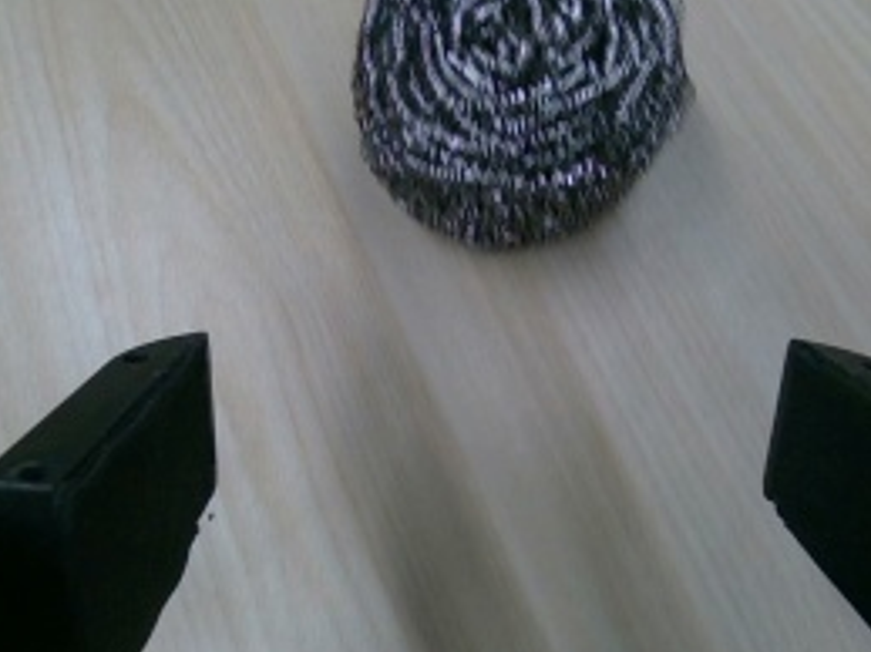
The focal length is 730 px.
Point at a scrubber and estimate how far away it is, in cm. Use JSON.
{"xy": [522, 75], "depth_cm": 11.5}
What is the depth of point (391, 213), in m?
0.153
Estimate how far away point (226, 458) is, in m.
0.145
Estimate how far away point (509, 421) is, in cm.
14.3
